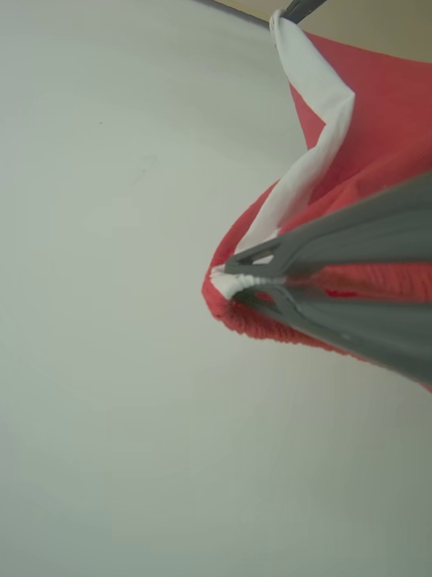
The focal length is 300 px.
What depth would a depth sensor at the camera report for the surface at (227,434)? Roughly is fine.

275 millimeters

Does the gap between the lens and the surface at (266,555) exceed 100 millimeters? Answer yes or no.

yes

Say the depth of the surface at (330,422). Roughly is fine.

299 millimeters

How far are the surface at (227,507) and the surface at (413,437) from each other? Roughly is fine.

212 millimeters

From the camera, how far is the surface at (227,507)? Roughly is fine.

243 millimeters

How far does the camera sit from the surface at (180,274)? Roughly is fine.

336 millimeters

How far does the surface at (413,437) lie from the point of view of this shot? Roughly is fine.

304 millimeters

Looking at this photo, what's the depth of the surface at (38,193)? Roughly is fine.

346 millimeters

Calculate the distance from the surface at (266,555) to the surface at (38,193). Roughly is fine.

422 millimeters

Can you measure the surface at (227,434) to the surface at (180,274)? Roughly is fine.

170 millimeters

